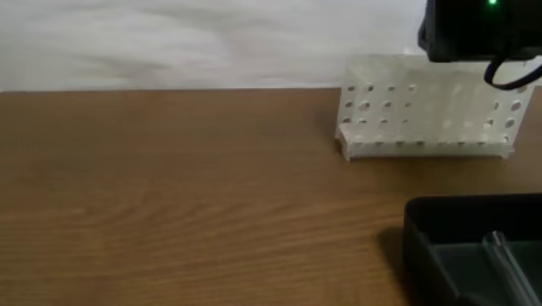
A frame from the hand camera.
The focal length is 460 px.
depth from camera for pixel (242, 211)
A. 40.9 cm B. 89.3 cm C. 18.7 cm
A
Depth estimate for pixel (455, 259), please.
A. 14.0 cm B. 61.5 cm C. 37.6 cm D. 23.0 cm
C
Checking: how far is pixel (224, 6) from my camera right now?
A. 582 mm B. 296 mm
A
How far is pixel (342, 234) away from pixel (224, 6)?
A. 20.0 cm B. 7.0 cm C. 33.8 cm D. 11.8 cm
C
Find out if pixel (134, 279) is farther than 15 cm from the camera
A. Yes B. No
A
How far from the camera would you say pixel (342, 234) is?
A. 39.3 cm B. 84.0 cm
A
